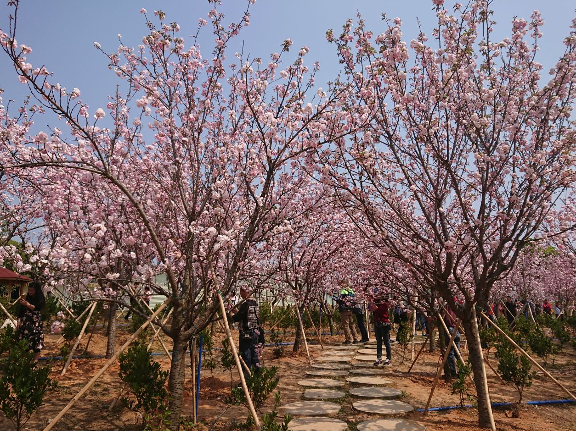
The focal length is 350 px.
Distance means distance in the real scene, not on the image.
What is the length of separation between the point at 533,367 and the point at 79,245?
1267 cm

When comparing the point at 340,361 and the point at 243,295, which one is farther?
the point at 340,361

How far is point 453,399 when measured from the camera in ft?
22.0

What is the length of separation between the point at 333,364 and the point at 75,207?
741 centimetres

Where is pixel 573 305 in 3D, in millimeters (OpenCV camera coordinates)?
(17133, 5427, 21309)

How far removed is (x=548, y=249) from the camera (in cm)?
2648

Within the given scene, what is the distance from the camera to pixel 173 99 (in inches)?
238

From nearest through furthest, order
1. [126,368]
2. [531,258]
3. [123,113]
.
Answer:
[126,368] < [123,113] < [531,258]

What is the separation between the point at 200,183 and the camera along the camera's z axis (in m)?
6.41

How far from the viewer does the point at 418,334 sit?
1727cm

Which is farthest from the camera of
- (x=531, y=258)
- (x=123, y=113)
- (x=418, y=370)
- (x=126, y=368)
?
(x=531, y=258)

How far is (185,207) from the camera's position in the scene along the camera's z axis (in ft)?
17.4

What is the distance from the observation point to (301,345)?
11.8 meters

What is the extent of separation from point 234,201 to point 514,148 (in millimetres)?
5062

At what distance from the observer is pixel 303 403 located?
625cm

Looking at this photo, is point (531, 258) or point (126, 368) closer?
point (126, 368)

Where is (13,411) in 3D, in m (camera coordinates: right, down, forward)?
(-3.59, 2.56, 4.63)

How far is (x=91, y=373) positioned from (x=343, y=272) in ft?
25.1

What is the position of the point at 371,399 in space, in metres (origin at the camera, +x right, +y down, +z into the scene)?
(1.51, 3.33, 6.40)

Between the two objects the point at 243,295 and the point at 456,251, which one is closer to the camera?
the point at 456,251

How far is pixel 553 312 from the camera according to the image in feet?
72.4

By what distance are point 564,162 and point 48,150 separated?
25.3 feet

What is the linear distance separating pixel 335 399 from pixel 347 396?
30 centimetres
